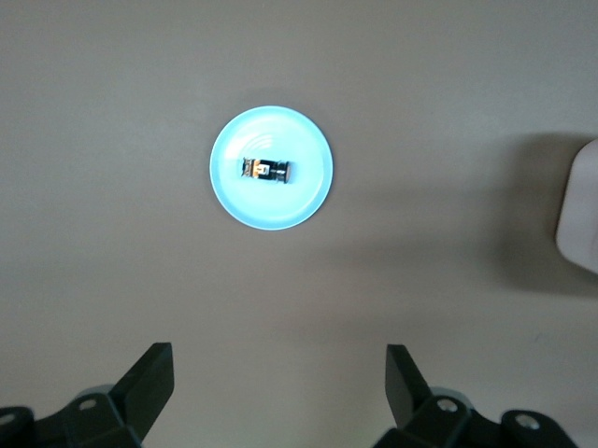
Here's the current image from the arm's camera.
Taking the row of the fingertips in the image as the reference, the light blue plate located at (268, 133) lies above it.
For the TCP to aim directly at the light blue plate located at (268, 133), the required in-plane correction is 41 millimetres left and 172 millimetres up.
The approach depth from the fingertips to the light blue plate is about 402 millimetres.
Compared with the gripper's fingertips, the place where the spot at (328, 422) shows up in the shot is lower.
